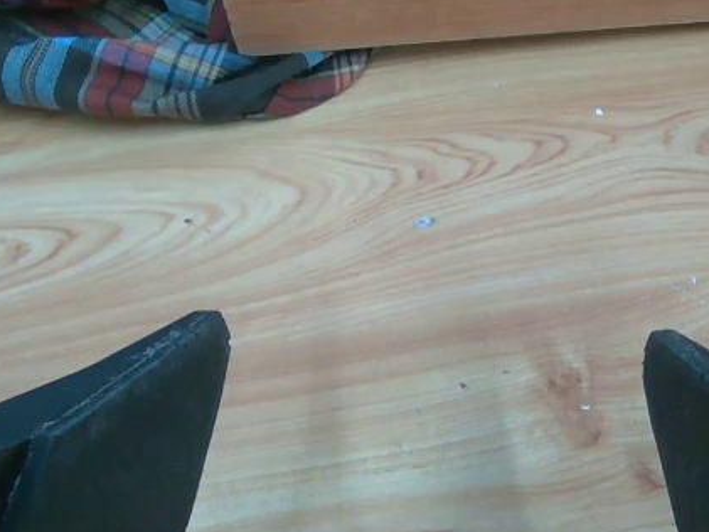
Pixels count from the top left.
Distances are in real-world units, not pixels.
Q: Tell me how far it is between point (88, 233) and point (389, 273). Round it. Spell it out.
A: Eleven centimetres
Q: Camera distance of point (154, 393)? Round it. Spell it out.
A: Twelve centimetres
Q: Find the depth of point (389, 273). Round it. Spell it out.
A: Twenty-five centimetres
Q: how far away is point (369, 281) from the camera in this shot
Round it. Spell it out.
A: Twenty-five centimetres
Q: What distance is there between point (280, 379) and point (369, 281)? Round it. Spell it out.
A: Four centimetres
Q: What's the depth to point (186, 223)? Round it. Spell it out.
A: Twenty-seven centimetres
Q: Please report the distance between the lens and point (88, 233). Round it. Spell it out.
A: Twenty-eight centimetres
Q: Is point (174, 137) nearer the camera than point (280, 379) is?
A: No
